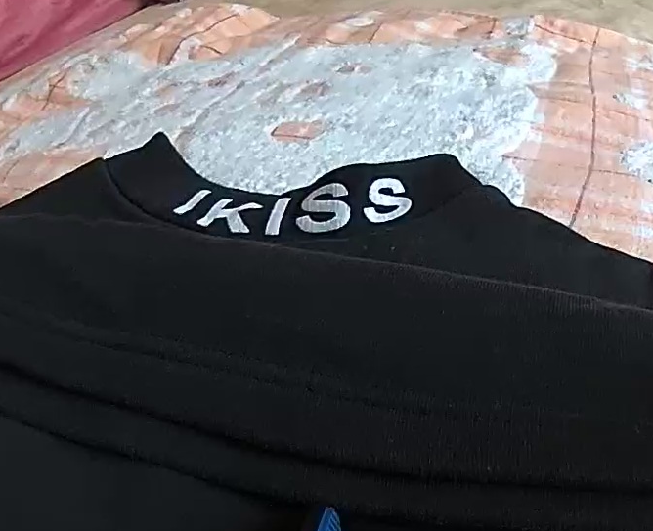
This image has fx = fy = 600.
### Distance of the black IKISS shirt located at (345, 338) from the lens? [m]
0.123 m

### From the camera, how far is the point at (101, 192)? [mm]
247 mm

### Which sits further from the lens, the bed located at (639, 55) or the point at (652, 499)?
the bed located at (639, 55)

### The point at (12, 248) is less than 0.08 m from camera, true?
no

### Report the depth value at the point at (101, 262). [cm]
15.2 cm

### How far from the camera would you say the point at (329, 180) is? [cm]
22.5 cm

